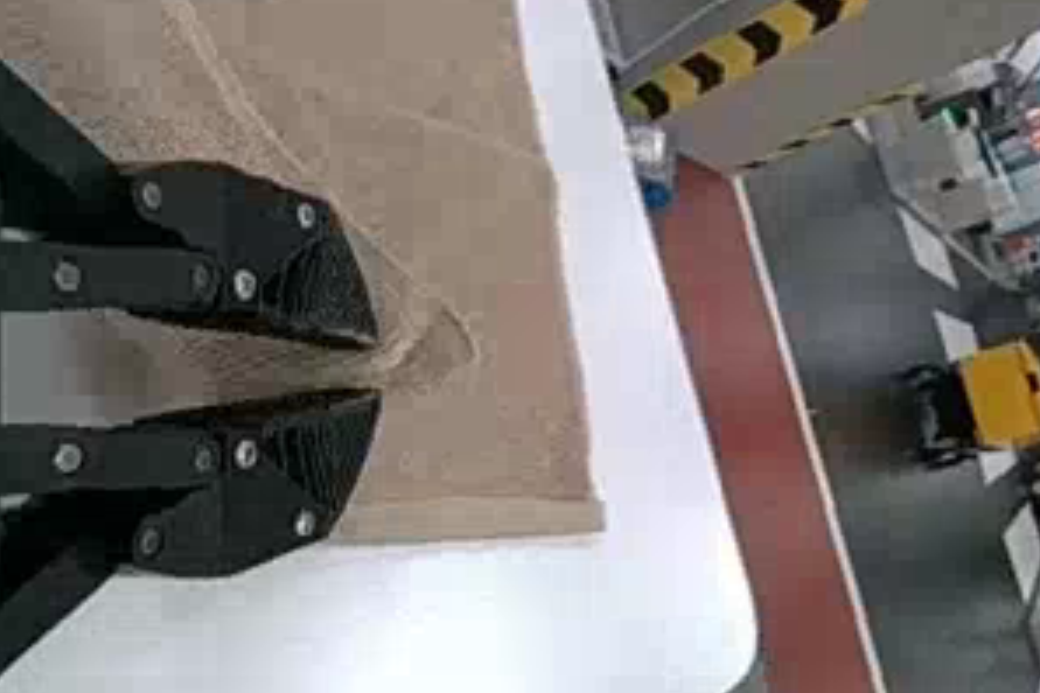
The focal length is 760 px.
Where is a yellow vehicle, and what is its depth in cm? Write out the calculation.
Pixel: (985, 397)
Edges: (974, 359), (994, 447)
Size in the image = sqrt((994 - 974)^2 + (447 - 359)^2) = 90 px
True size ≈ 51.2 cm
Distance from the camera = focal length * true size / size in the image = 760 * 51.2 / 90 = 432.4 cm
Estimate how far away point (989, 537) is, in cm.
542.1
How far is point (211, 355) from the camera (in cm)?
25.0
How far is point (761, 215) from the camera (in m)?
3.33
